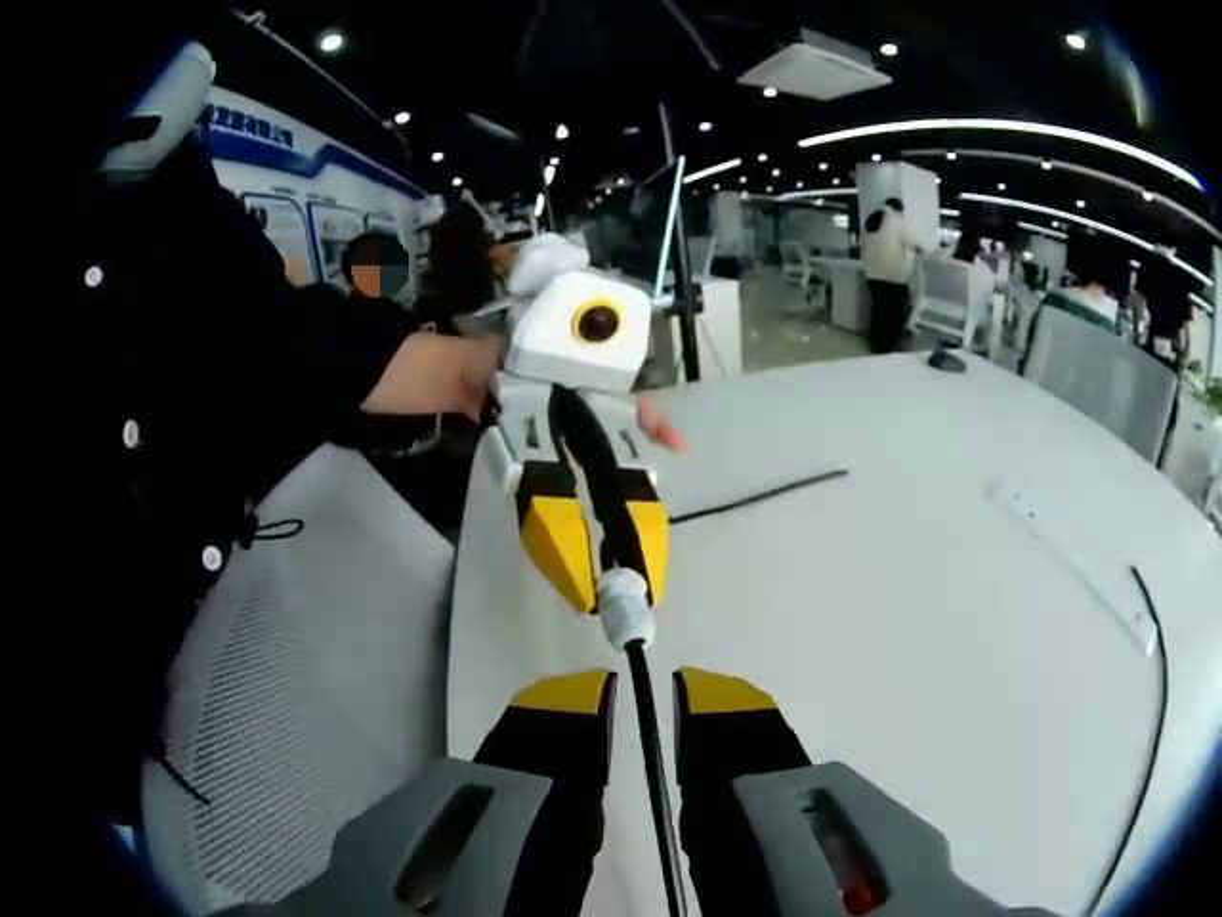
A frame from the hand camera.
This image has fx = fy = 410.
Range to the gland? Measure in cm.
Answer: 13.8 cm
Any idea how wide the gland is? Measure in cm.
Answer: 2.0 cm
